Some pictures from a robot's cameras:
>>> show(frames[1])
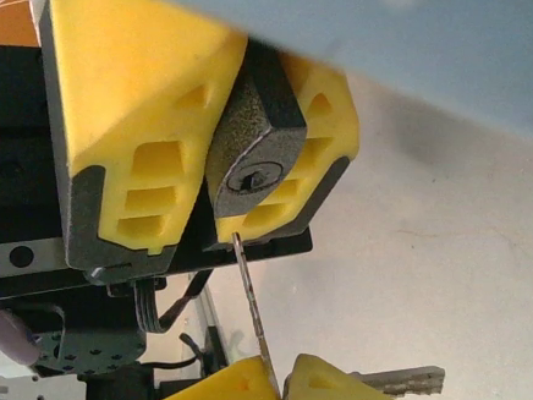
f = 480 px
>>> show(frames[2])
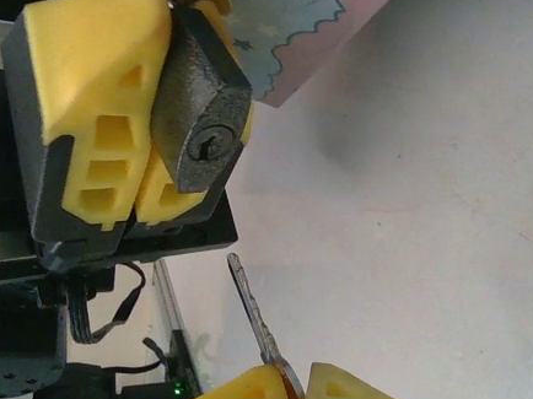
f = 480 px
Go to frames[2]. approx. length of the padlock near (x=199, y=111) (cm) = 3.8
